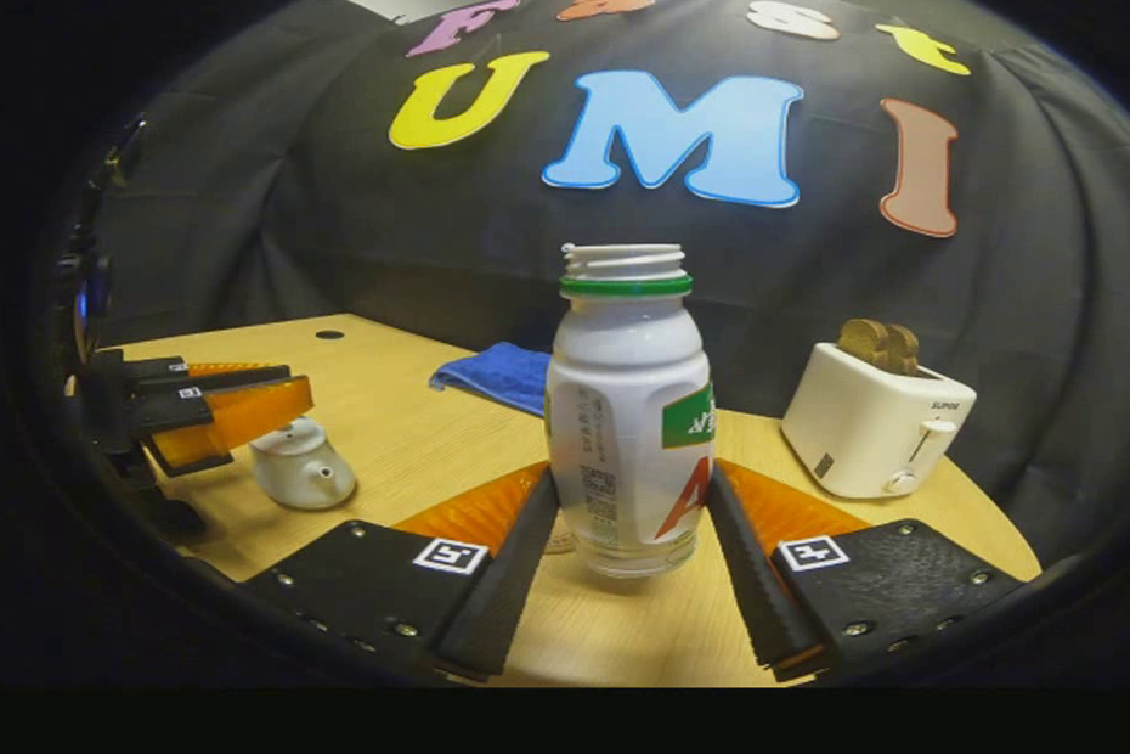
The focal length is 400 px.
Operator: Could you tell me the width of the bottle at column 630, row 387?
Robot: roughly 2.0 inches
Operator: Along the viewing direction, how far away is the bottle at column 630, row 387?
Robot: roughly 4.1 inches
